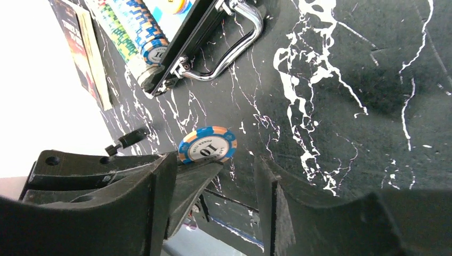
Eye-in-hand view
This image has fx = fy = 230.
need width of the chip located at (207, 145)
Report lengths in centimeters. About 3.9 cm across.
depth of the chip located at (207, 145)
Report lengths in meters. Roughly 0.152 m from the viewpoint.
